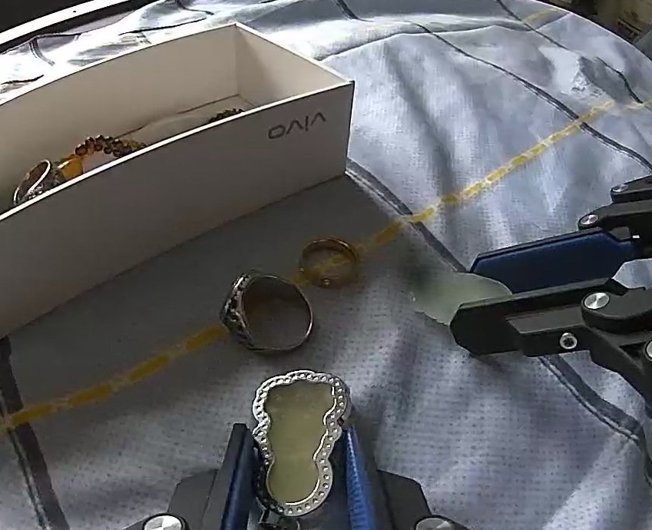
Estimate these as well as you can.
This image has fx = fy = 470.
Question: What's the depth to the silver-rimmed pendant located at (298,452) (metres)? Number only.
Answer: 0.116

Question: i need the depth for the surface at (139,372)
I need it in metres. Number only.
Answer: 0.135

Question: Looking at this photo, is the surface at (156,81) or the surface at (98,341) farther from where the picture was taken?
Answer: surface at (156,81)

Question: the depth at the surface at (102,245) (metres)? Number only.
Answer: 0.148

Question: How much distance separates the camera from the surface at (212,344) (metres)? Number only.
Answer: 0.144

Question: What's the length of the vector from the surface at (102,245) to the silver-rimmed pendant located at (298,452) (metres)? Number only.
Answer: 0.094

